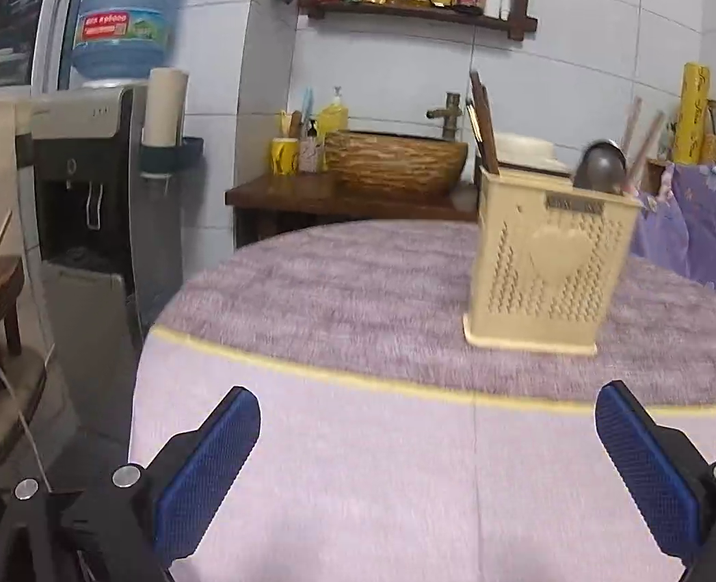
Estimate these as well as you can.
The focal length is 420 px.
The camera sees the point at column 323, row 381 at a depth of 31.7 cm.
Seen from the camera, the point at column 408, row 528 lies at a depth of 19.6 cm.
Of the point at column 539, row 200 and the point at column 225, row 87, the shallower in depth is the point at column 539, row 200.
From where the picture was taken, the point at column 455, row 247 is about 64.0 cm away.
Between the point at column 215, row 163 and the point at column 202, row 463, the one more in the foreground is the point at column 202, row 463.
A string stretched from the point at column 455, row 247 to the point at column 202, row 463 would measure 59.7 cm.
